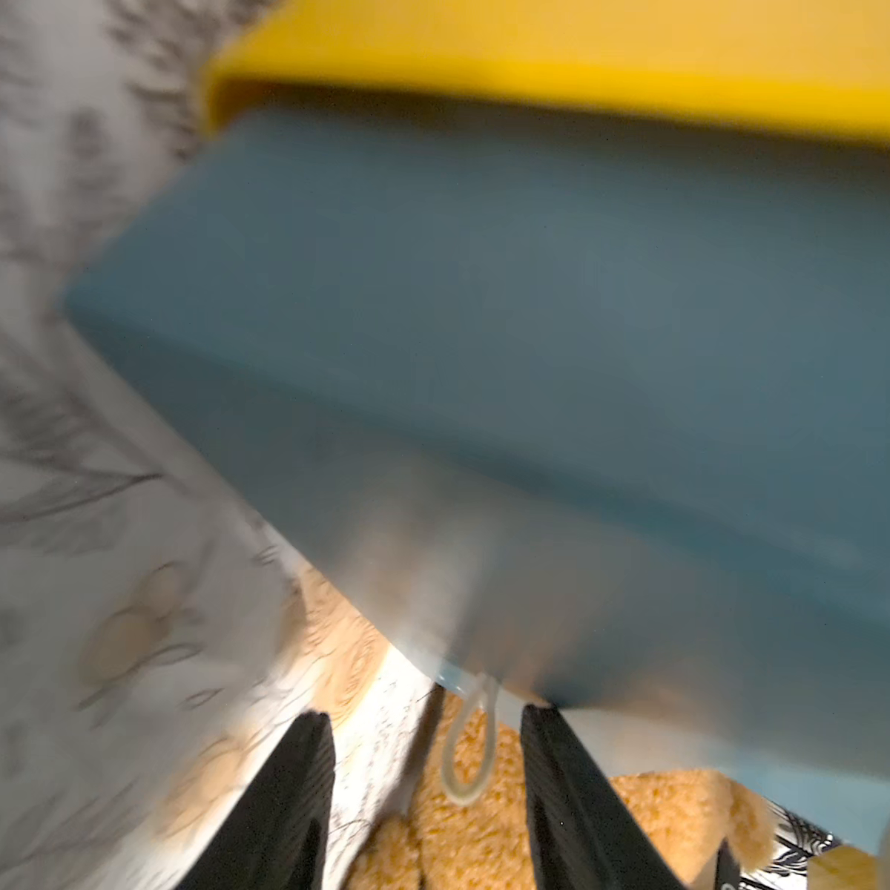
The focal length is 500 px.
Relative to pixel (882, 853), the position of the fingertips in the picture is higher.
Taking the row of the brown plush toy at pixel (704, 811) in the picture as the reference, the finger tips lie above it.
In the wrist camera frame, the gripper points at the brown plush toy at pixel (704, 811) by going down.
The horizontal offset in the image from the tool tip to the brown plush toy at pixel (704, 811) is 12.7 cm right.
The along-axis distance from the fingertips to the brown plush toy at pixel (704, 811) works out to 6.6 cm.
